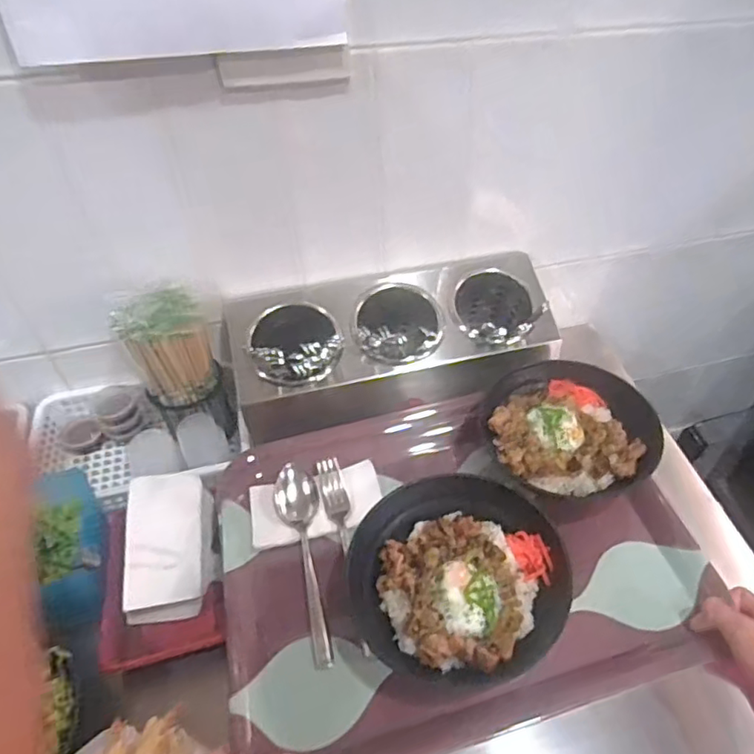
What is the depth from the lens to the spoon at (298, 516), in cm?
55.4
